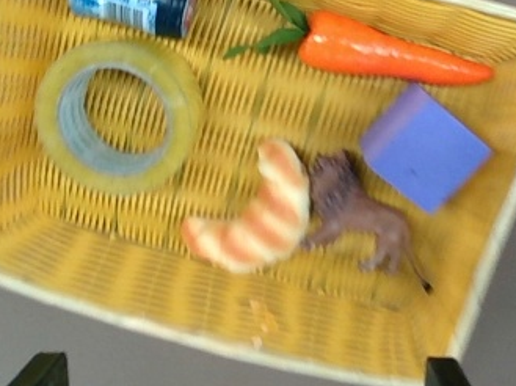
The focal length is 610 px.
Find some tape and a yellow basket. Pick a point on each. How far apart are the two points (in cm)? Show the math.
Tape: at (116, 171), depth ≈ 44.3 cm
Yellow basket: at (102, 256), depth ≈ 45.6 cm
Gap in the image plane ≈ 6.6 cm
Depth gap = 45.6 - 44.3 = 1.3 cm
Distance = √(gap in the image plane² + depth gap²) = √(6.6² + 1.3²) = 6.7 cm
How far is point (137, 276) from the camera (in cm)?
44.8
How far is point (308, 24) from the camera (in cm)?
43.2
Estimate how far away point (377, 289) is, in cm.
49.3
